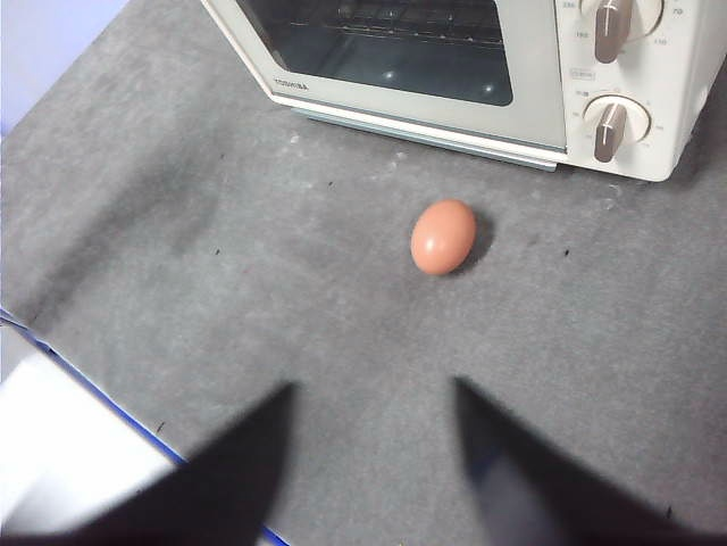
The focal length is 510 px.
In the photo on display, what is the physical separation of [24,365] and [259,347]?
25.8 centimetres

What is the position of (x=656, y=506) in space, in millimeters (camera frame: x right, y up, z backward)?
(38, -32, -70)

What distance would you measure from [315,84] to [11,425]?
405 mm

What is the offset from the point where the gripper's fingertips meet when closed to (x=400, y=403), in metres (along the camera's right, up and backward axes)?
(0.018, -0.058, -0.219)

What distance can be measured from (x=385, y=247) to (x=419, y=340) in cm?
8.6

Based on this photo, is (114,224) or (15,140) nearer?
(114,224)

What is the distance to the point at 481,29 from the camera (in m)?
0.322

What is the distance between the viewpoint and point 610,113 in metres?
0.281

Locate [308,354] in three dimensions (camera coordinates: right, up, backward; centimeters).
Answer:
(-4.8, -6.2, -38.5)

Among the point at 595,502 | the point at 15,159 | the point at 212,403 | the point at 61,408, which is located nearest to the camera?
the point at 595,502

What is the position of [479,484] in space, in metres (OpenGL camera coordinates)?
(0.063, -0.125, -0.302)

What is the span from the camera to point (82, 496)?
397 millimetres

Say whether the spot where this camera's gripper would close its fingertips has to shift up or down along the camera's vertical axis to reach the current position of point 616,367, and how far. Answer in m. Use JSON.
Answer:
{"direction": "down", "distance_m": 0.028}

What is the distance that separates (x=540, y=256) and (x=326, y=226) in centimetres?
17.8

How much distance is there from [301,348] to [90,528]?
1.062 feet

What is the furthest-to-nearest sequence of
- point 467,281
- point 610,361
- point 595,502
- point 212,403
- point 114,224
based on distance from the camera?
point 114,224, point 212,403, point 467,281, point 610,361, point 595,502

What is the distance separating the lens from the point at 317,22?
0.482 m

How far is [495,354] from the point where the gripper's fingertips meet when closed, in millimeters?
227

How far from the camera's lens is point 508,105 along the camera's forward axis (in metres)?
0.336

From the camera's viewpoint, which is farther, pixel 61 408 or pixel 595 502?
pixel 61 408

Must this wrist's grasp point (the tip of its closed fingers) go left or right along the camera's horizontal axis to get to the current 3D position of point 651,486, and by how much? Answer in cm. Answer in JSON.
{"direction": "right", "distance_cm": 14.6}

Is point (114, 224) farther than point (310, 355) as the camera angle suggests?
Yes

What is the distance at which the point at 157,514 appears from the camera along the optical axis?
0.070 metres

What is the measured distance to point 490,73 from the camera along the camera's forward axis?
1.117 feet

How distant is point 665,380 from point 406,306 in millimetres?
168

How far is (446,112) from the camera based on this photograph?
1.235 feet

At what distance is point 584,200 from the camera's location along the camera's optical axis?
363 mm
